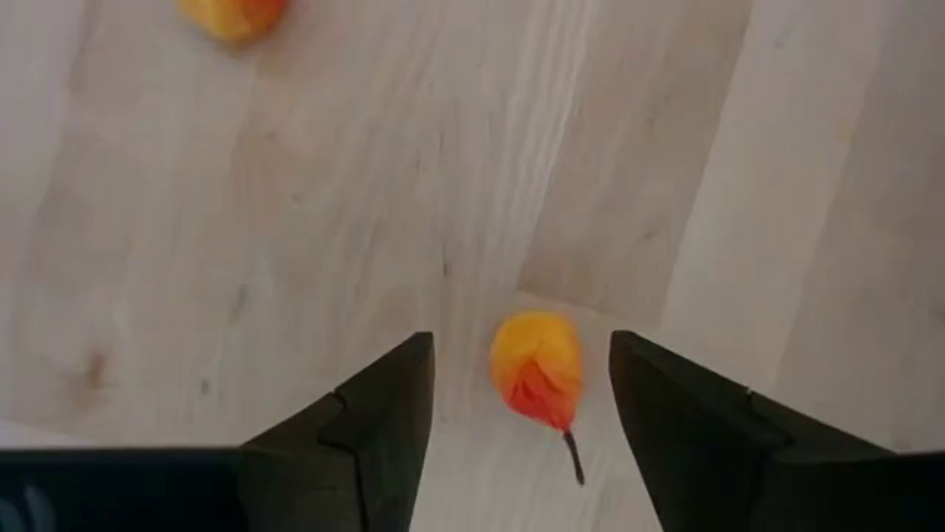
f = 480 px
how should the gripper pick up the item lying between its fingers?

Close gently around the rounded body, avoiding the thin stem.

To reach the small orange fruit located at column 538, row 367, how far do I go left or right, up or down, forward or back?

0.6 centimeters to the right, 1.3 centimeters down, 1.2 centimeters forward

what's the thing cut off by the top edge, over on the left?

It's a rounded yellow and orange-red object, only partly in view, maybe a small fruit or a flower bud.

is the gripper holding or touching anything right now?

No, the jaws are open and don't appear to be touching anything.

